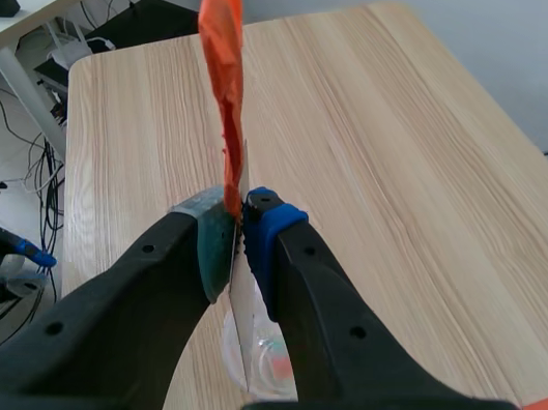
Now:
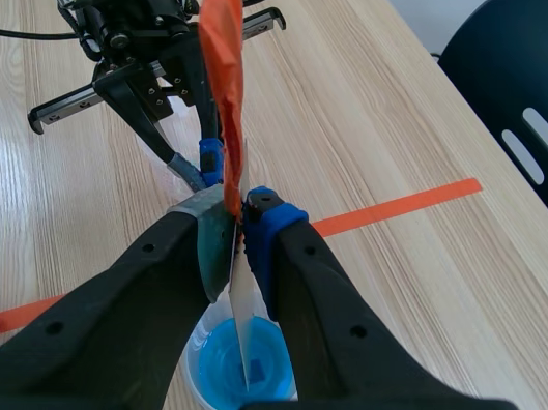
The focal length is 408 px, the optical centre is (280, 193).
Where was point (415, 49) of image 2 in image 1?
[541, 165]
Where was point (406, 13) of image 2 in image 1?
[496, 86]
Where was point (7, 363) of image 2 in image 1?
on the gripper
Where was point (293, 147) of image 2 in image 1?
[404, 315]
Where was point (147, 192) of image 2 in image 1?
[230, 382]
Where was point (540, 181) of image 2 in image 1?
out of view
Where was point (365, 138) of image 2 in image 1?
[494, 299]
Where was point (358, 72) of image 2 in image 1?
[474, 203]
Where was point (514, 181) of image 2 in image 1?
out of view
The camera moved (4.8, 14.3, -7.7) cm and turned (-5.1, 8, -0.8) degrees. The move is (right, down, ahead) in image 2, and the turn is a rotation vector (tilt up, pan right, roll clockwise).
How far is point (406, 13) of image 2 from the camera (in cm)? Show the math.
Same point in image 1: (496, 86)
Lens distortion: small
With the camera's turn undone = (496, 86) rotated by (5.1, -8, 0.8) degrees = (434, 57)
Disparity in y = 57 - 13 = 44 px
Pixels from centre = 57 - 193 = -136 px
Depth = (focal length * move down - pixels from centre * move ahead) / disparity = (408 * 14.3 - (-136) * (-7.7)) / 44 = (5834.4 - 1047.2) / 44 = 4787.2 / 44 = 108.8 cm
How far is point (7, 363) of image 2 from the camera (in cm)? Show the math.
Same point in image 1: it moves with the camera, so can't triangulate
Depth by eye ≈ 5.6 cm
